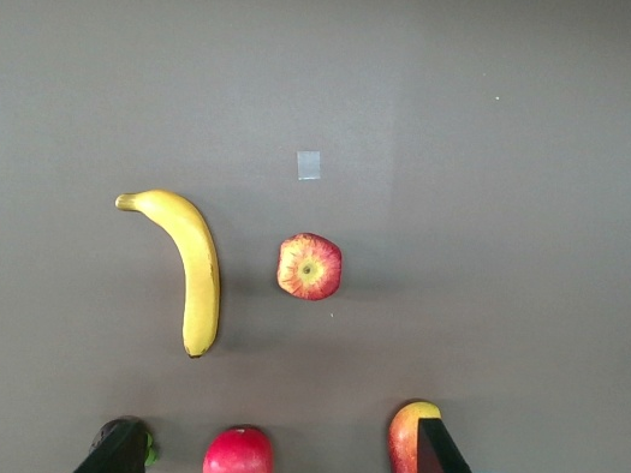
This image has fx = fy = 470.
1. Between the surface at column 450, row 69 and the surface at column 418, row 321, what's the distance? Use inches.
Around 10.9 inches
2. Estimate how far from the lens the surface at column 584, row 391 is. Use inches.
Around 21.1 inches
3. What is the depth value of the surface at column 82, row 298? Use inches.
Around 20.2 inches
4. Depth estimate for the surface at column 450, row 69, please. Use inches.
Around 19.8 inches
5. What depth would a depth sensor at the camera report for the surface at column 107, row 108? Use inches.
Around 19.5 inches
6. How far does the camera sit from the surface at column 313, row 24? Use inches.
Around 19.5 inches
